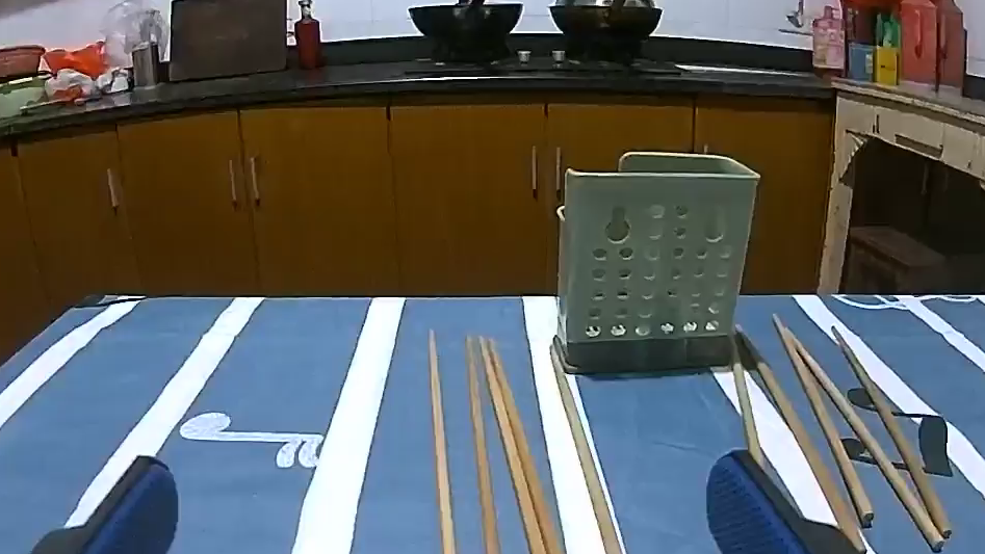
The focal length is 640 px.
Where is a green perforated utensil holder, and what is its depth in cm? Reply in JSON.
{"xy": [653, 238], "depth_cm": 40.8}
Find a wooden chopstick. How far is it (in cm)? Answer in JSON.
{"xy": [578, 430], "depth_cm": 37.6}
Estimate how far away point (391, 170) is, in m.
1.574
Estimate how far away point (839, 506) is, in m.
0.285
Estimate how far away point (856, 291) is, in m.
1.382
